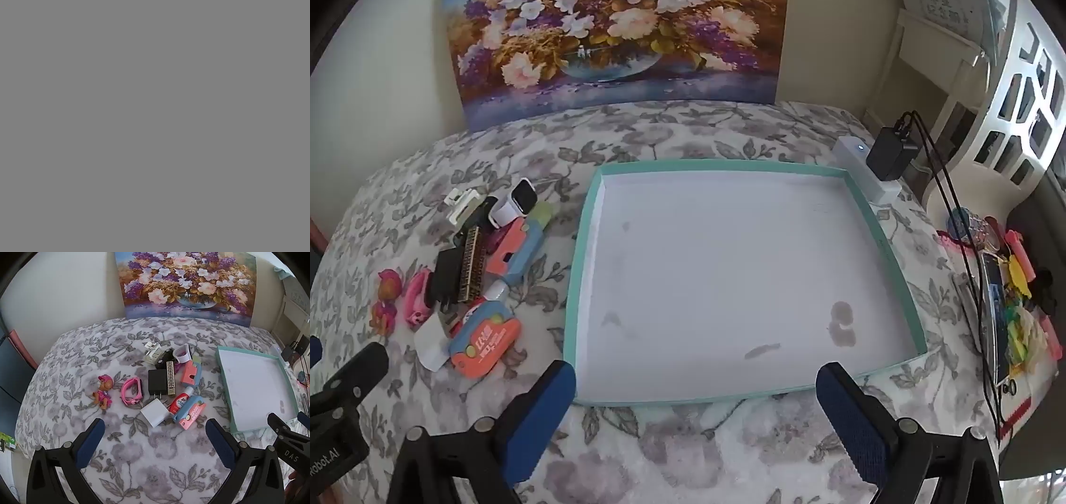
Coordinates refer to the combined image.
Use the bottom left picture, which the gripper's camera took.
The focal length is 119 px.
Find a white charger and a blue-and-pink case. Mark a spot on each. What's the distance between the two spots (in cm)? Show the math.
White charger: pixel (155, 412), depth ≈ 21.9 cm
Blue-and-pink case: pixel (191, 414), depth ≈ 20.9 cm
Offset across the image ≈ 6.7 cm
Depth offset = 21.9 - 20.9 = 1.0 cm
Distance = √(offset across the image² + depth offset²) = √(6.7² + 1.0²) = 6.8 cm
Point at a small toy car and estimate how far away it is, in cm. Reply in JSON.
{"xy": [153, 353], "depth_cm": 29.7}
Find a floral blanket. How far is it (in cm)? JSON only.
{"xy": [147, 455], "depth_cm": 19.9}
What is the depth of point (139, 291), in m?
0.38
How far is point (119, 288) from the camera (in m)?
0.41
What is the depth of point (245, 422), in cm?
20.2
